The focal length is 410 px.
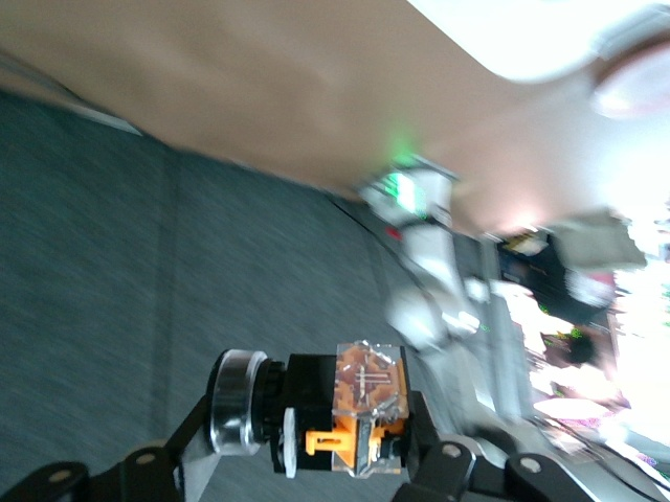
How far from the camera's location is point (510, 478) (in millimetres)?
101

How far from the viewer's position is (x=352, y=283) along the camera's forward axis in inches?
45.75

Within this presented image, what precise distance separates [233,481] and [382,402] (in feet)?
2.607

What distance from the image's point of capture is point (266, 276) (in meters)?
0.961

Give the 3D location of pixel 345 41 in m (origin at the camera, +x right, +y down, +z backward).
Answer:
(0.011, -0.315, -0.593)

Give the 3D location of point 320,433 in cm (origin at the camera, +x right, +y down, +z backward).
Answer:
(-0.6, 5.6, -12.7)

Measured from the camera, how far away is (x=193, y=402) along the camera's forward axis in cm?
78.0

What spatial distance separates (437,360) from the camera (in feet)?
2.452

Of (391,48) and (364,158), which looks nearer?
(391,48)

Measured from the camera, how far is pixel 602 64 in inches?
26.49

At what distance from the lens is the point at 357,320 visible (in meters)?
1.144

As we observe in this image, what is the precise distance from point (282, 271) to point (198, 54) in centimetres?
52.5

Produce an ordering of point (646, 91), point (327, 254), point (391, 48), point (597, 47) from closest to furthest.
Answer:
point (597, 47) < point (391, 48) < point (646, 91) < point (327, 254)

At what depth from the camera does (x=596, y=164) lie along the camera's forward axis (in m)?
1.046

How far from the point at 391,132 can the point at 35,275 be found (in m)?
0.693

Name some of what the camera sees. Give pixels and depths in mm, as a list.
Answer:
- orange switch (351, 411): 125 mm

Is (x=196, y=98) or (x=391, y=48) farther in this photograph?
(x=196, y=98)

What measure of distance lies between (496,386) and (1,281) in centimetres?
151.5
